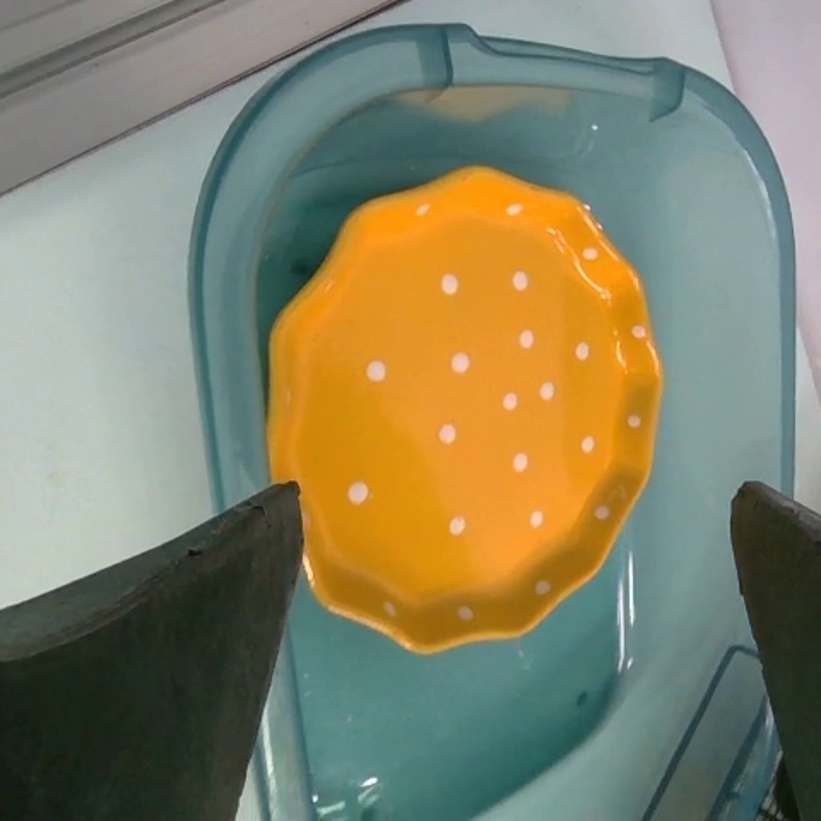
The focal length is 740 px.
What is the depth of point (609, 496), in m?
0.358
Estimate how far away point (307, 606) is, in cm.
29.0
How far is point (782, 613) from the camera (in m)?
0.119
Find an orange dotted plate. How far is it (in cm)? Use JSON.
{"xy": [469, 385], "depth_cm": 30.8}
